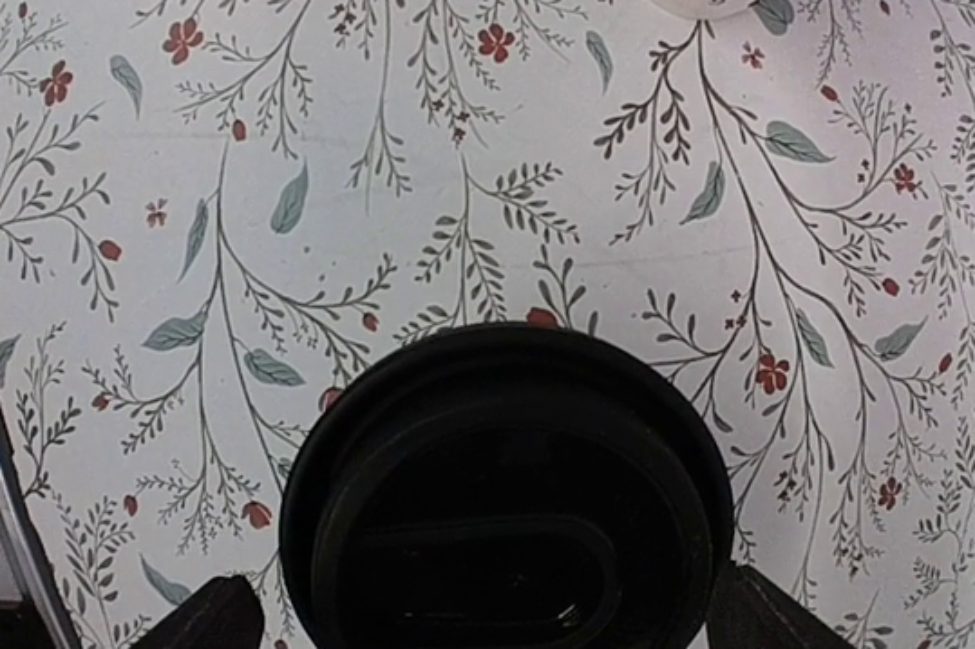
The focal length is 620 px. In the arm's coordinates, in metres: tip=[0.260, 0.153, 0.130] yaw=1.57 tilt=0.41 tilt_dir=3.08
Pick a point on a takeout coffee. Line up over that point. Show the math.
Takeout coffee: at (507, 526)
Going straight down, the gripper lands at: (480, 597)
Offset right in the picture ≈ 0.005 m
Offset up in the picture ≈ 0.014 m
Picture right, in the arm's axes = (cos(yaw), sin(yaw)) = (cos(1.57), sin(1.57)) = (0.001, 1.000)
Picture up, in the arm's axes = (-sin(yaw), cos(yaw)) = (-1.000, 0.001)
Move = offset right · picture right + offset up · picture up = 0.005 · (0.001, 1.000) + 0.014 · (-1.000, 0.001) = (-0.014, 0.005) m
Goal = tip + move = (0.260, 0.153) + (-0.014, 0.005) = (0.246, 0.158) m
Length of the move = √((-0.014)² + 0.005²) = 0.015 m
Lined up before moving (within 0.02 m)? 0.015 < 0.02, so yes
